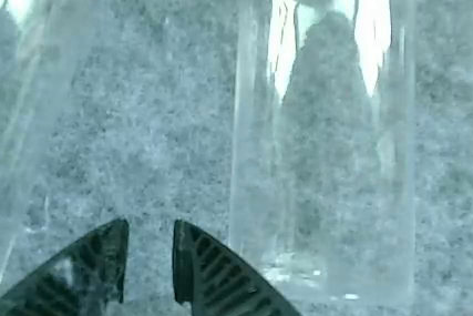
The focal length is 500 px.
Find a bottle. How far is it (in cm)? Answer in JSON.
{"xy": [322, 172], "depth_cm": 14.2}
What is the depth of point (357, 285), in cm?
14.1
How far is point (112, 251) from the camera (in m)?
0.11
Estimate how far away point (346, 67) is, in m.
0.15
